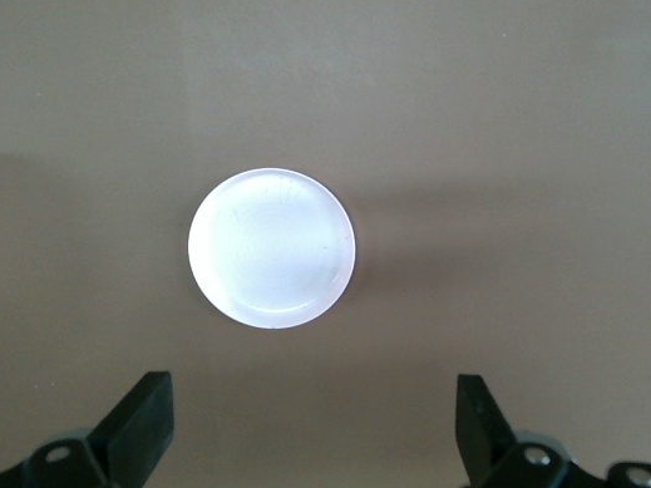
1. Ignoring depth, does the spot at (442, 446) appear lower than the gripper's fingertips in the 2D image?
yes
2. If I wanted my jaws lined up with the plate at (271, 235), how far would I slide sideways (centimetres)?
7.7cm left
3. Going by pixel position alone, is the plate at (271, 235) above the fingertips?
yes
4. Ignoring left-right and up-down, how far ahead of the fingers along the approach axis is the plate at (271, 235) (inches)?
15.4in
